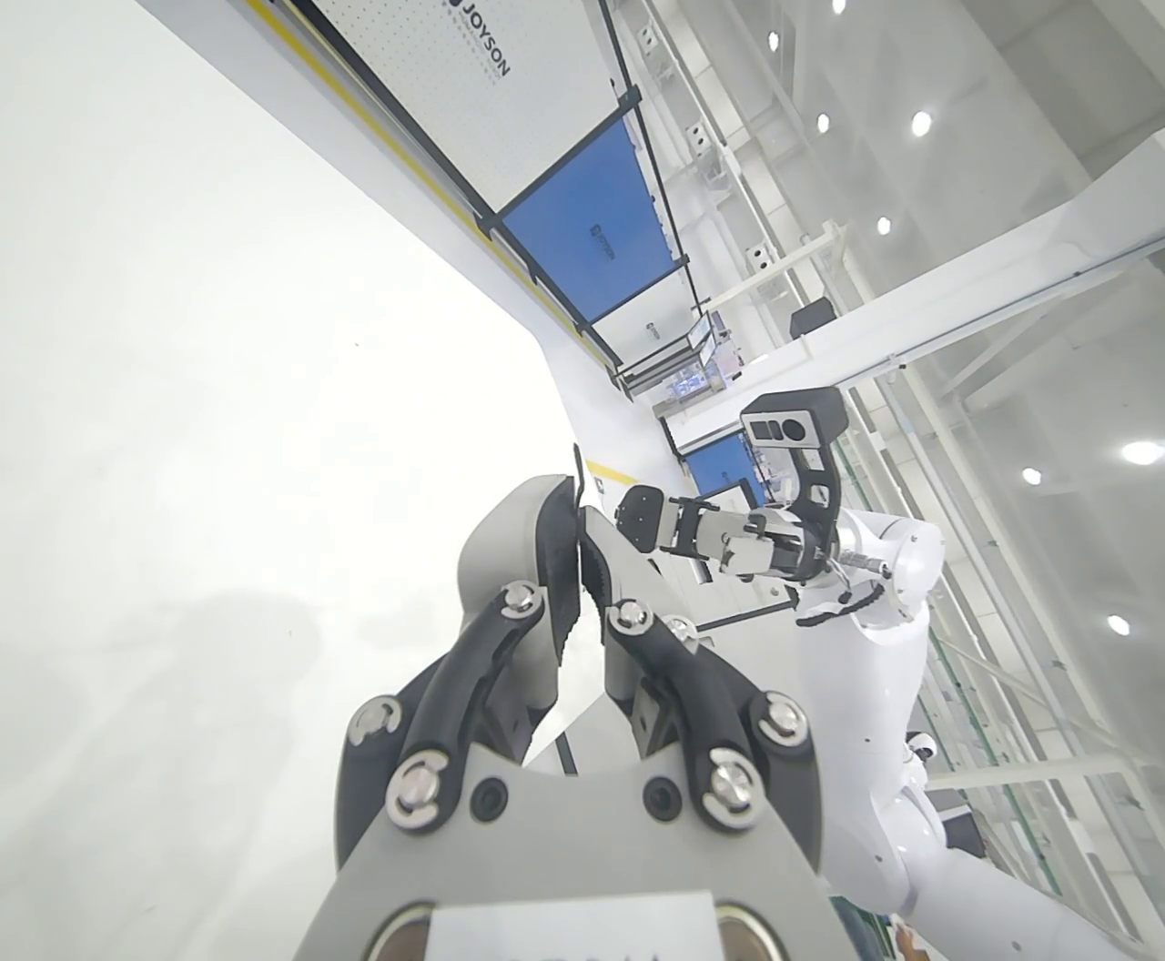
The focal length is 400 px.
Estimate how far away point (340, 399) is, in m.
0.292
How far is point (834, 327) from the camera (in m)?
2.744
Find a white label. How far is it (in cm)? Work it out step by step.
Location: (653, 925)
Endpoints: (430, 926), (716, 926)
Span in pixels = 716 − 430 = 286 px
Physical span ≈ 3.2 cm
Distance = focal length × physical span ÷ span in pixels = 400 × 3.2 ÷ 286 = 4.5 cm
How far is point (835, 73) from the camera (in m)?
3.120
